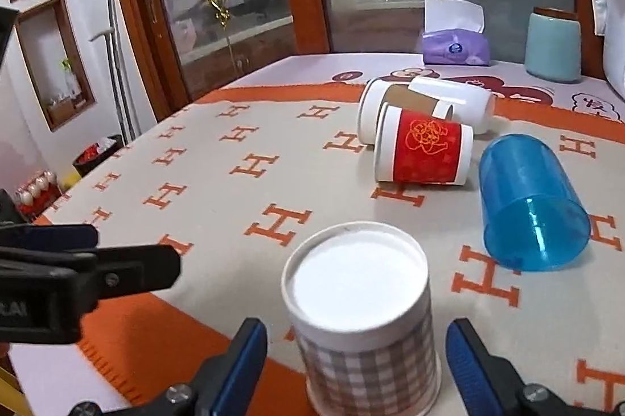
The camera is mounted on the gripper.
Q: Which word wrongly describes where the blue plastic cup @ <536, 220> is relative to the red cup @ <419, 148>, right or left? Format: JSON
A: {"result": "left"}
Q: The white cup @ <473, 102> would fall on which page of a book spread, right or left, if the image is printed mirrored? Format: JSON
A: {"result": "left"}
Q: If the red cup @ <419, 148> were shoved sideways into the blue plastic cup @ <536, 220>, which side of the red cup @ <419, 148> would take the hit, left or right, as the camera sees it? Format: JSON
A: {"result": "right"}
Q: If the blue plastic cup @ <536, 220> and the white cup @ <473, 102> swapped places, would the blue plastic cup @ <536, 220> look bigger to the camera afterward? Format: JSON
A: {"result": "no"}
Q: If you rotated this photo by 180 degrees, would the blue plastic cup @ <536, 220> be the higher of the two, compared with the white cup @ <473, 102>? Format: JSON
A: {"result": "yes"}
